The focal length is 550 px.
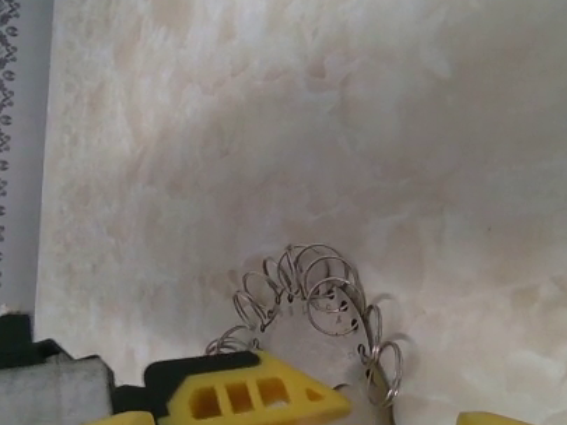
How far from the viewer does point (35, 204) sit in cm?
75.2

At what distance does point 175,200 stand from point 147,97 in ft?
0.34

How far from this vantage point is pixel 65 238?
23.59 inches

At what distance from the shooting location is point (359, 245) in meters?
0.22

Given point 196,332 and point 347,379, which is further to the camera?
point 196,332

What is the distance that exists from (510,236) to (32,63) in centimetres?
75.2

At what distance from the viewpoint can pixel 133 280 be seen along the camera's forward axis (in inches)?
16.49

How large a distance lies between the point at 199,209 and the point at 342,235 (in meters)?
0.13

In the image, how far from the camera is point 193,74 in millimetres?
357

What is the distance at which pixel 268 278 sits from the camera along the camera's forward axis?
0.27 meters

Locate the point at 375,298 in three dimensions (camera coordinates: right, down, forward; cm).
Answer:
(3.5, 3.3, 20.7)

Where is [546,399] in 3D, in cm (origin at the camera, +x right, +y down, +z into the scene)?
(7.3, 5.2, 14.9)

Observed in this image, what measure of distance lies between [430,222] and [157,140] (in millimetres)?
259

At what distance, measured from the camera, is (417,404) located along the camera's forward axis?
0.19 m

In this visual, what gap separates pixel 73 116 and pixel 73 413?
0.55 m

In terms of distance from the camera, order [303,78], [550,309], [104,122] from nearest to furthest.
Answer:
[550,309]
[303,78]
[104,122]

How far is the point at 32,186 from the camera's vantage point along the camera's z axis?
0.75m

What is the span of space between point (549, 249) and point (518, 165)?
27 mm

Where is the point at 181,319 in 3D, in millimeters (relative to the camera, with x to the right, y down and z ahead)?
(-64, 67, 346)

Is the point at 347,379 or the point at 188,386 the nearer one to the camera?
the point at 188,386

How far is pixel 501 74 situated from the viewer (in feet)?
0.56

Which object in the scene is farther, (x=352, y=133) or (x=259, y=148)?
(x=259, y=148)

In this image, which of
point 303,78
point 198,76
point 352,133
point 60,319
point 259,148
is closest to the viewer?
point 352,133
